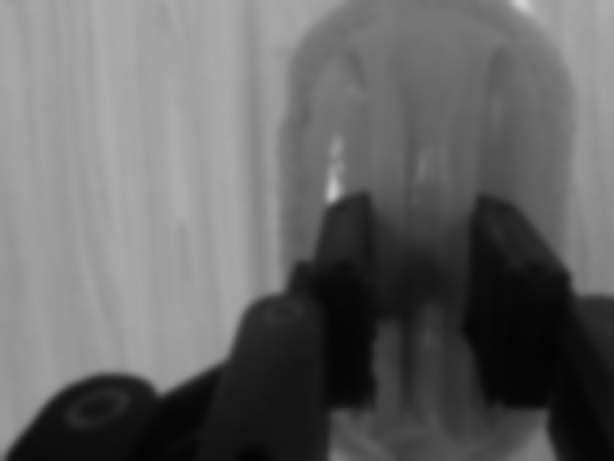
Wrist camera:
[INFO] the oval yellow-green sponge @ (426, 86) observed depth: 9 centimeters
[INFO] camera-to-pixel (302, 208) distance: 12 centimeters
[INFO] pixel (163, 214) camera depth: 24 centimeters
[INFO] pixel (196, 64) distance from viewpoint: 22 centimeters
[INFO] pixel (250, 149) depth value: 21 centimeters
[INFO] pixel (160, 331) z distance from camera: 26 centimeters
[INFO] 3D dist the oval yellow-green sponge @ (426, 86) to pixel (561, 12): 8 centimeters
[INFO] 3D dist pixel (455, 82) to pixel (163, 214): 18 centimeters
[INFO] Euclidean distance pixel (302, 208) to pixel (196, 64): 13 centimeters
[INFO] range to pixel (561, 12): 14 centimeters
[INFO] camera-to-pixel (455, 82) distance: 9 centimeters
